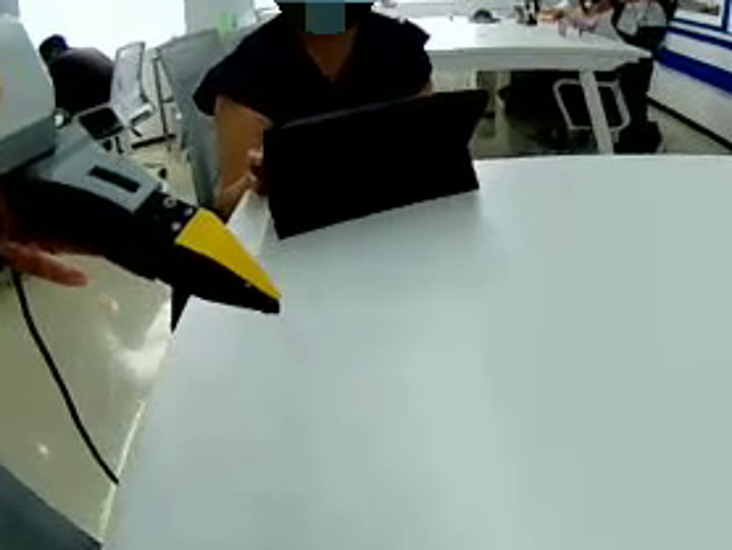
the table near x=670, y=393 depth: 0.30m
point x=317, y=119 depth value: 0.50m
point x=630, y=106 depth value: 2.25m
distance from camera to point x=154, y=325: 2.07m
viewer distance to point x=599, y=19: 2.35m
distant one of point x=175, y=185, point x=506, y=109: point x=175, y=185
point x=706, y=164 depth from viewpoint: 0.65m
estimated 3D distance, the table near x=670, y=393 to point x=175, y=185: 3.66m
